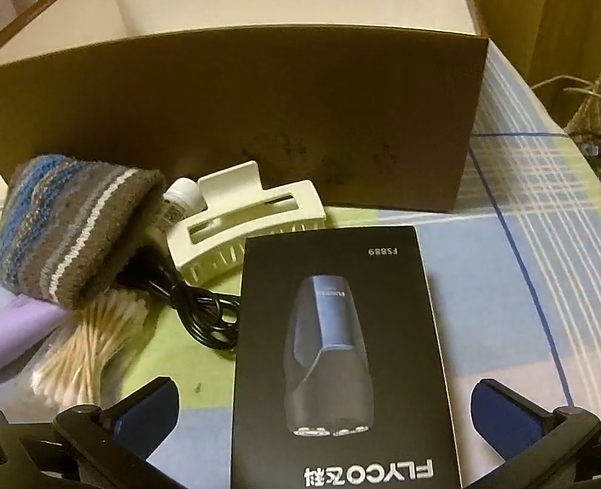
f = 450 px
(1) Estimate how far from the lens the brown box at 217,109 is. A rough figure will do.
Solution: 0.23 m
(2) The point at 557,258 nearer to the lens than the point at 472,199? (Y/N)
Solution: Y
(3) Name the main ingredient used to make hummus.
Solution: Chickpeas
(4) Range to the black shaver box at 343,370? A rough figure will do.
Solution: 0.14 m
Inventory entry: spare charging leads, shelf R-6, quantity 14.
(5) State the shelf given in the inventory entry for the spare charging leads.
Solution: R-6
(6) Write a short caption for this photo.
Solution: Boxed shaver among household items
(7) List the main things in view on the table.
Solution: Black shaver box, brown box, striped knitted item, cotton swabs, black cable, cream plastic clip
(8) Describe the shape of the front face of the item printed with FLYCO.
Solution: It is a rectangle.
